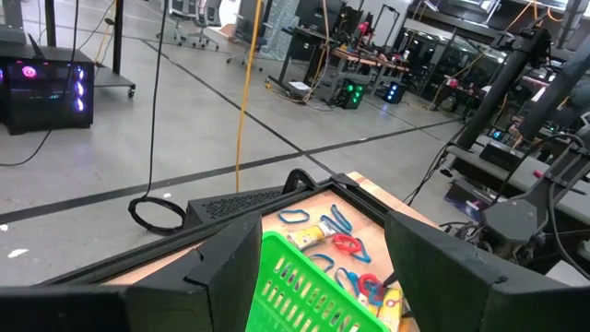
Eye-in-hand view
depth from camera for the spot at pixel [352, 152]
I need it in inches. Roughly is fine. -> approximately 134in
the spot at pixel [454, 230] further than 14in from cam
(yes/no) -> yes
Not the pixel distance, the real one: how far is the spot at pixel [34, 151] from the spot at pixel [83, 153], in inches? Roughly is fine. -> approximately 9in
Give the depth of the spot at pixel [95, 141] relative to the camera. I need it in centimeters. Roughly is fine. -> approximately 203cm
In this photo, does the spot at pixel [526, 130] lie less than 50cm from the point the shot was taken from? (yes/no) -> no
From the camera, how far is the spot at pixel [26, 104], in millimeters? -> approximately 1819mm
